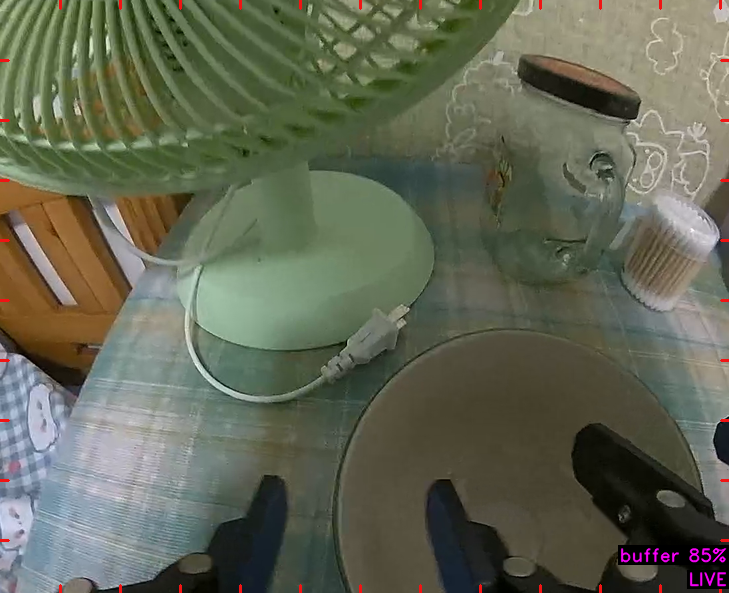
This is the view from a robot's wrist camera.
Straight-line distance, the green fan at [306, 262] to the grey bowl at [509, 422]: 148 mm.
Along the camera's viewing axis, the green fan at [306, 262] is 238 mm out.
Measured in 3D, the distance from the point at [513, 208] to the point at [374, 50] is 158 mm.
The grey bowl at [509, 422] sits 136 mm from the camera.
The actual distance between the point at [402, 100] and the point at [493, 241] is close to 152 mm.
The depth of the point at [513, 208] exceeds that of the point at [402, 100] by 101 mm.
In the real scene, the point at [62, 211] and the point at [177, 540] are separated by 392 mm, point to point.
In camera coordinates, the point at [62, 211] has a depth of 359 mm.
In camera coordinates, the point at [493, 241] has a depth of 262 mm.
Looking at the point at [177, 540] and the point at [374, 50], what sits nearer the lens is the point at [374, 50].
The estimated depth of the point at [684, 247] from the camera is 210 mm.
